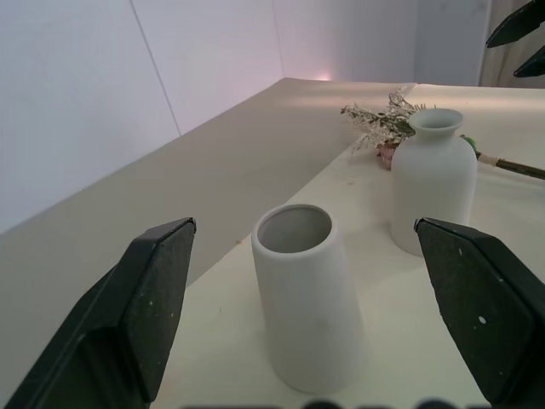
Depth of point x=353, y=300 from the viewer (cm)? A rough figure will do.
About 24 centimetres
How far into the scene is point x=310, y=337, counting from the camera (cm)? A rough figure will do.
About 23 centimetres
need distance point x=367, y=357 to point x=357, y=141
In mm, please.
About 401 millimetres
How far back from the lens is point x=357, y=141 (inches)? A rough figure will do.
About 23 inches
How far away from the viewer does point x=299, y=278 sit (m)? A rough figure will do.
About 0.20 metres
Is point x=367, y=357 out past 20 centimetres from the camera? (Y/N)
Y
